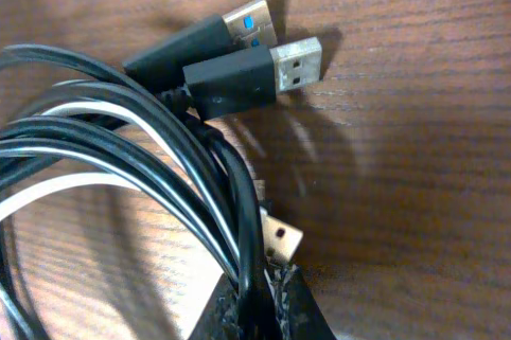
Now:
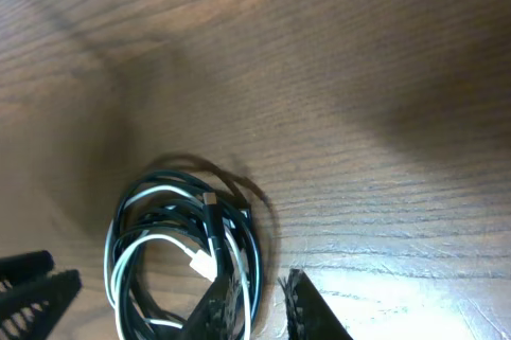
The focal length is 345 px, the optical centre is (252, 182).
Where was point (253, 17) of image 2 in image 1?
out of view
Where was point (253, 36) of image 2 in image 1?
out of view
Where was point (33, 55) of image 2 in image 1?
out of view
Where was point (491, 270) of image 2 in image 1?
out of view
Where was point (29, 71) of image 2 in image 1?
out of view
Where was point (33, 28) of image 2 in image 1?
out of view
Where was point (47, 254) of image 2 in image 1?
moved
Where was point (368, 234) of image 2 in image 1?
out of view
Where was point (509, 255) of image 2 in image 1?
out of view
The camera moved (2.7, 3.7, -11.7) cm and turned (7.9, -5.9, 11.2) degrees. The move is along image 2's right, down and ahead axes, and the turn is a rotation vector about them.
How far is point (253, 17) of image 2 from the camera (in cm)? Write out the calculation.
Same point in image 1: out of view, so can't triangulate
Depth: about 20.6 cm
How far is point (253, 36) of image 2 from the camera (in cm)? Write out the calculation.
Same point in image 1: out of view, so can't triangulate
Depth: about 20.6 cm
